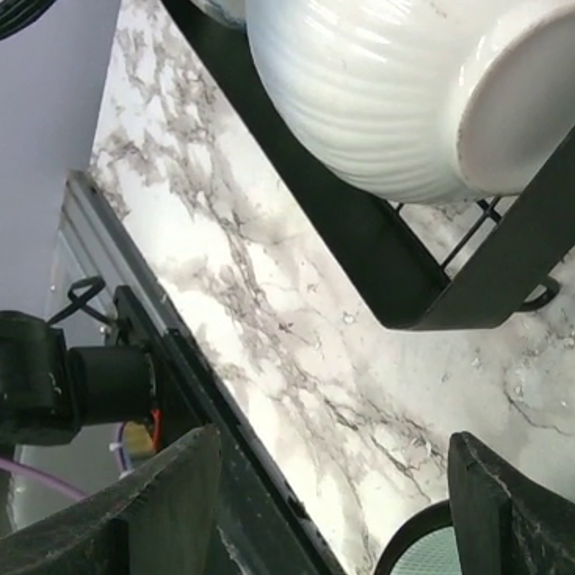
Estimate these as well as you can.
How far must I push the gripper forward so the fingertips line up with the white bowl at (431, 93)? 0.060 m
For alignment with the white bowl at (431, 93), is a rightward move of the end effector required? Yes
